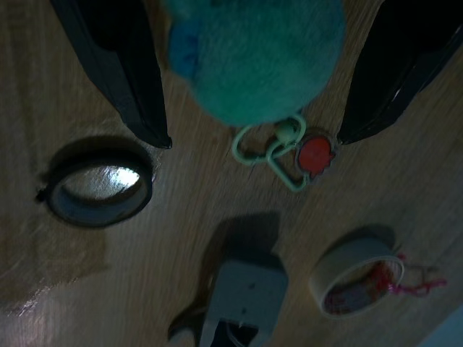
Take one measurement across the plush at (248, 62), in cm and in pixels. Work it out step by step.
Real span ~ 6.9 cm
Opposite edges: (168, 62), (336, 62)
Apparent span = 336 - 168 = 168 px
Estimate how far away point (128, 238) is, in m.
0.199
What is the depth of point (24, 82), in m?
0.126
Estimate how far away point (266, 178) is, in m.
0.199
